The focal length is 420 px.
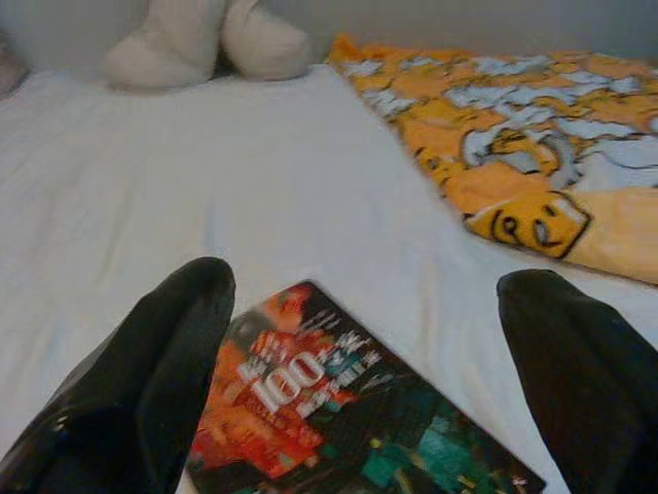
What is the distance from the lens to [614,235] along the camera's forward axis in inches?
14.69

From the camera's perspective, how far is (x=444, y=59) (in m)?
1.033

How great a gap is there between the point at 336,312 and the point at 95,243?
0.901ft

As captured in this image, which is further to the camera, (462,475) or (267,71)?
(267,71)

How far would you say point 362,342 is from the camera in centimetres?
28.5

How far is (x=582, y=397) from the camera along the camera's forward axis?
69 mm

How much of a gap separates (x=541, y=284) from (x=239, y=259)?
334mm

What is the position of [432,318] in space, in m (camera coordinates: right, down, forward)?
(0.078, 0.054, 0.327)

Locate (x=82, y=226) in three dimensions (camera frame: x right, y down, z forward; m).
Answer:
(-0.270, -0.024, 0.450)

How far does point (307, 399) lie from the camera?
0.821 ft

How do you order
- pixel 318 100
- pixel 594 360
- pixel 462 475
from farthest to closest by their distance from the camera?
pixel 318 100 → pixel 462 475 → pixel 594 360

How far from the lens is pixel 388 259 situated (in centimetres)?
39.1

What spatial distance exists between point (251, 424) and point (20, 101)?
3.074 ft

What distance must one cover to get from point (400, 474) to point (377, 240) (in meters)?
0.240

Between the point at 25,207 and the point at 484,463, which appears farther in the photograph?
the point at 25,207

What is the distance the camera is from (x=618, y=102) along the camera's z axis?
0.739 m

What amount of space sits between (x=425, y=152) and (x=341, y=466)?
44.8 cm

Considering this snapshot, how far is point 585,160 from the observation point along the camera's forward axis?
538mm

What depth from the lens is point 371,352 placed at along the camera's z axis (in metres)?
0.278

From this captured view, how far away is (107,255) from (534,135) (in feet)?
1.883

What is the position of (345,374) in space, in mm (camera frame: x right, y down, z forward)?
(8, 79, 265)

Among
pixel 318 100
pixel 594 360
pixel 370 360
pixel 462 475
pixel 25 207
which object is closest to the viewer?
pixel 594 360
